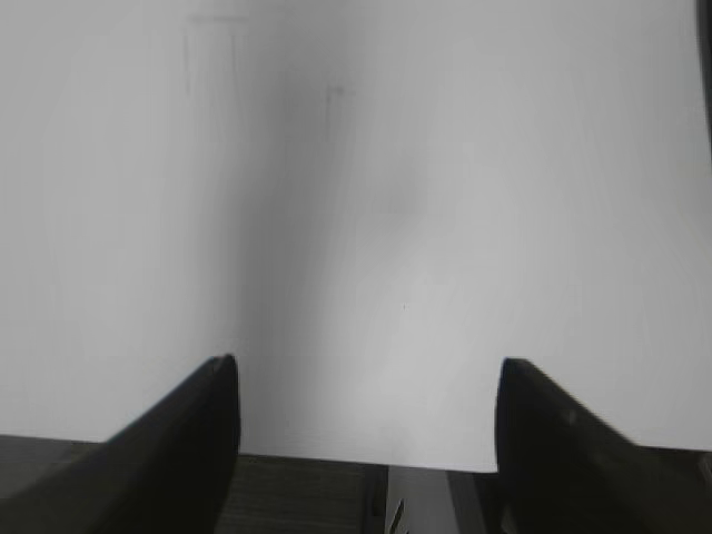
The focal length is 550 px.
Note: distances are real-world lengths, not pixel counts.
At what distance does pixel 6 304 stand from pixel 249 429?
0.15m

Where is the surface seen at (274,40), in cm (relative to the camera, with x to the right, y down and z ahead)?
(-4.1, -10.5, 27.7)

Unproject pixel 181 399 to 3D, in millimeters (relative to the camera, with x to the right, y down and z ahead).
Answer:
(-30, 26, 96)

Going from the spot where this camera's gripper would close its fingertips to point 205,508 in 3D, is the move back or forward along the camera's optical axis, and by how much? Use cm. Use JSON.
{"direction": "back", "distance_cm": 2.2}

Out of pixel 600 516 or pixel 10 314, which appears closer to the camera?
pixel 600 516

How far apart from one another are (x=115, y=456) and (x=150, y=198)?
0.768 ft

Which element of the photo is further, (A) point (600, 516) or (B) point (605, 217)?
(B) point (605, 217)

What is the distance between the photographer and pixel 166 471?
8.0cm

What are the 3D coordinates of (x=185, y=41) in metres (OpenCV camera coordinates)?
(-0.086, -0.105, 0.278)

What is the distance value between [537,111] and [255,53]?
0.15m

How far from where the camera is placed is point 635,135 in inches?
10.91

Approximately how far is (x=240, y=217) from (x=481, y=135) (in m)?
0.13

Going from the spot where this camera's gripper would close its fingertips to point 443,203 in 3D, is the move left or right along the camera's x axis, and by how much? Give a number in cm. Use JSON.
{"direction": "right", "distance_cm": 4.4}

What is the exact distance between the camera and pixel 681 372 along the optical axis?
0.30 meters

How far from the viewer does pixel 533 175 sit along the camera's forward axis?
283 mm

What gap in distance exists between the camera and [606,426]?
8.9 centimetres

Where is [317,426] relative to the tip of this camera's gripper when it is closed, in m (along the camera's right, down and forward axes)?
(-0.024, 0.071, 0.195)

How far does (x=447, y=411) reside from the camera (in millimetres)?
308

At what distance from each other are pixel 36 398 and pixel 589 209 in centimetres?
32.7

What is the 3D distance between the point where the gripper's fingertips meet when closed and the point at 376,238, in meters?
0.18

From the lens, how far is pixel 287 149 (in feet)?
0.94

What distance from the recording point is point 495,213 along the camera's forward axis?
0.29 meters

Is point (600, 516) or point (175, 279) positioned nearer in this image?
point (600, 516)

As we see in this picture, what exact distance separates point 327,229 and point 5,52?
18.8cm

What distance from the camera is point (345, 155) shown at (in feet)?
0.94
